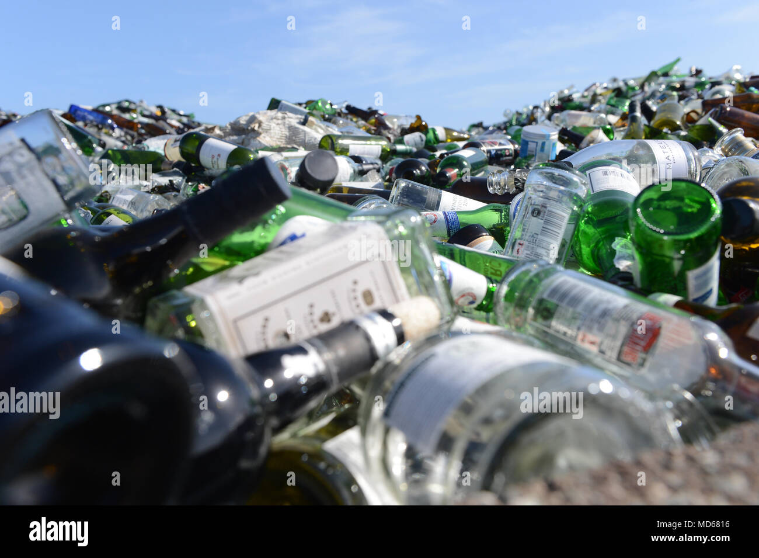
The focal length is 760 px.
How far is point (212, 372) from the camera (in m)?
0.292
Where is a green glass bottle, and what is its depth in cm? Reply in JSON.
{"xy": [258, 235], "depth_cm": 42.8}
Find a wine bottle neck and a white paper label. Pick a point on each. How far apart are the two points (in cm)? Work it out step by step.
Wine bottle neck: pixel (321, 364), depth ≈ 32.6 cm
White paper label: pixel (303, 288), depth ≈ 35.6 cm
Difference across the image ≈ 3.4 cm
Depth difference = 35.6 − 32.6 = 3.0 cm
Straight-line distance = √(difference across the image² + depth difference²) = √(3.4² + 3.0²) = 4.5 cm
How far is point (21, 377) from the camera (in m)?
0.245
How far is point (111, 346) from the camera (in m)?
0.250
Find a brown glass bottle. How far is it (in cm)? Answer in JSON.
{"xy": [478, 190], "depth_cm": 87.4}
